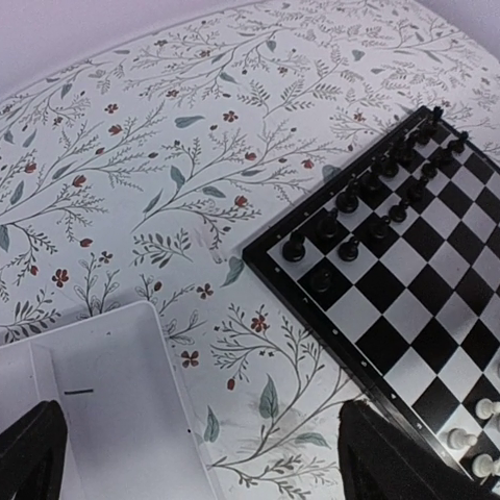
The separation between the fingertips and the white plastic compartment tray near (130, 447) measures 17.2 cm.
To face the cream-white pawn near (486, 408) head-on, the hand should translate 21.1 cm to the right and 10.1 cm down.
To face the white pawn near (458, 440) head-on, the hand should translate 18.2 cm to the right and 11.4 cm down.
Relative to the gripper, the small black-and-white chequered chessboard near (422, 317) is on the right.
To be level with the small black-and-white chequered chessboard, the gripper must still advance 12.2 cm.
